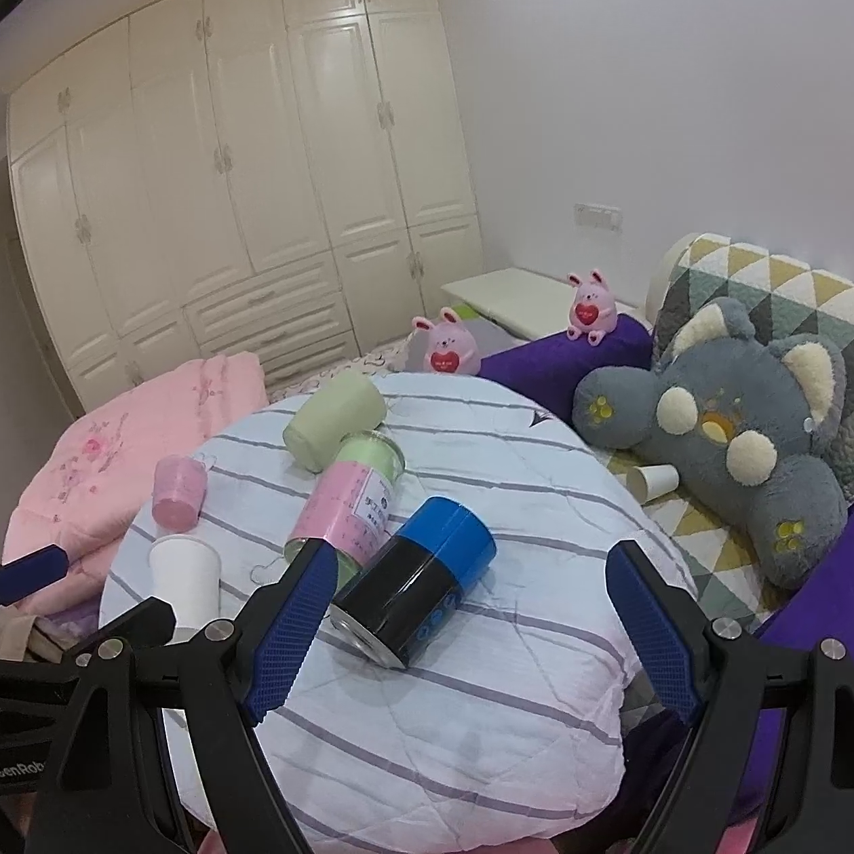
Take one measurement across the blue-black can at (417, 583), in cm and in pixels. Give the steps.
Real size: about 6.0 cm
Edge pixels: (380, 549), (451, 613)
Size in the image = sqrt((451 - 380)^2 + (613 - 549)^2) = 96 px
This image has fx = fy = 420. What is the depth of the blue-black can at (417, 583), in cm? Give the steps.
Depth = focal length * real size / size in the image = 420 * 6.0 / 96 = 26.2 cm
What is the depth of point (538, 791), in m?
0.176
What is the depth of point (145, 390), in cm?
120.3
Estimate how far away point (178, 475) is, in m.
0.377
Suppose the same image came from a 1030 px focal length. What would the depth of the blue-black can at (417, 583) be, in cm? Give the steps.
Depth = focal length * real size / size in the image = 1030 * 6.0 / 96 = 64.4 cm
